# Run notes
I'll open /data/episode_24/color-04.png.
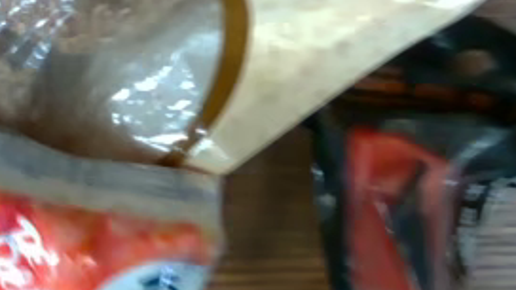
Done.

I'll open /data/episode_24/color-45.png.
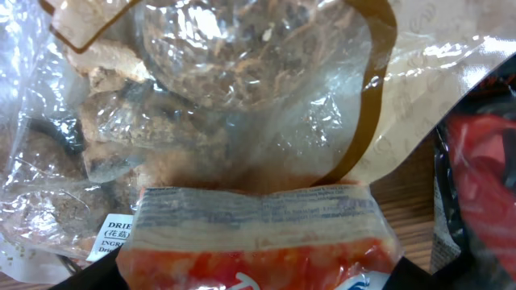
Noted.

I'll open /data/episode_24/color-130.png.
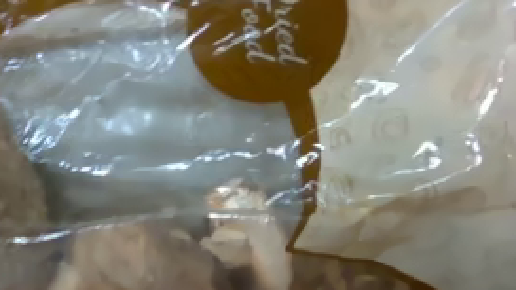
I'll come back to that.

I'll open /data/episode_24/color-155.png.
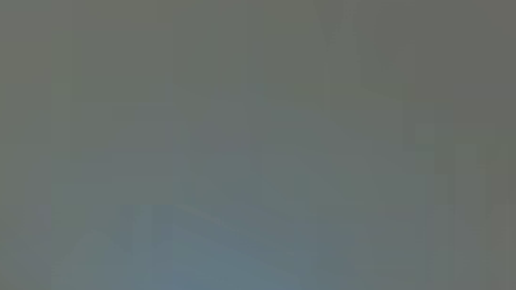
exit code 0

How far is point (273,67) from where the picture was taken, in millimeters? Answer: Approx. 215 mm.
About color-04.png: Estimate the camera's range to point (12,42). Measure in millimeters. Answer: Approx. 123 mm.
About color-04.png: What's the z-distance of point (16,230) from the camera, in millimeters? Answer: Approx. 116 mm.
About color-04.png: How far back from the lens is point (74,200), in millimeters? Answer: Approx. 121 mm.
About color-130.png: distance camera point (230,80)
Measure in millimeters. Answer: Approx. 109 mm.
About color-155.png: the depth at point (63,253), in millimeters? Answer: Approx. 256 mm.
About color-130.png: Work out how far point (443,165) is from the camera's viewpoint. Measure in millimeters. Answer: Approx. 107 mm.
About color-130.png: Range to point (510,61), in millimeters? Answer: Approx. 108 mm.
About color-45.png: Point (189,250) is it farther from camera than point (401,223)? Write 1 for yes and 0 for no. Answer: 0
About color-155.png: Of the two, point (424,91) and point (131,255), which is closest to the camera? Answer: Point (424,91).
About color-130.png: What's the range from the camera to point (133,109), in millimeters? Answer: Approx. 109 mm.
